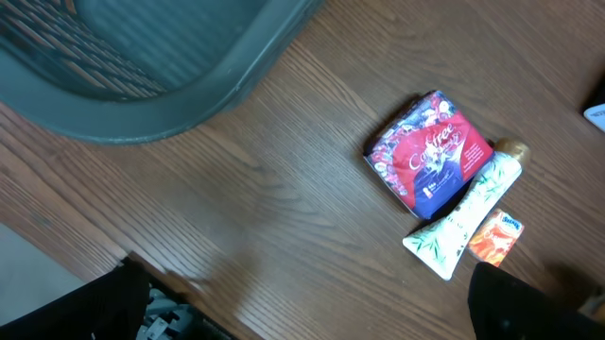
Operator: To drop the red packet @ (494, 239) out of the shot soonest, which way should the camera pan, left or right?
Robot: left
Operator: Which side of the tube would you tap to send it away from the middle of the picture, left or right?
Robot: left
